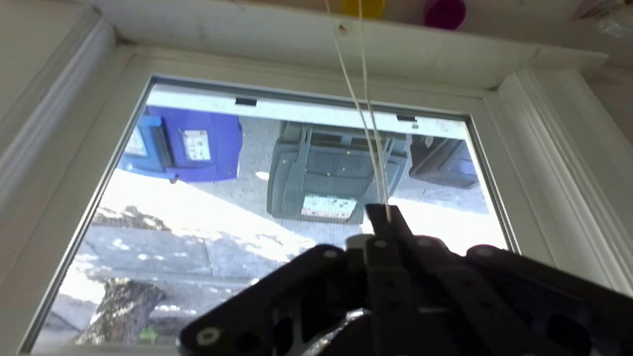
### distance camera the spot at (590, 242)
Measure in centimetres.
Roughly 38.9 centimetres from the viewpoint.

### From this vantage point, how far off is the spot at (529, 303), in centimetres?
It's roughly 10.7 centimetres from the lens.

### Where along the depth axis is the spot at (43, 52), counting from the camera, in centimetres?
41.7 centimetres or so.

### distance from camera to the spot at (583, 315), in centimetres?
The camera is 9.6 centimetres from the spot at (583, 315).

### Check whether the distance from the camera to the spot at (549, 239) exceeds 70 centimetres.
Nope.

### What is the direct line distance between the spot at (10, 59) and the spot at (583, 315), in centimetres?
Around 54.0 centimetres, point to point.

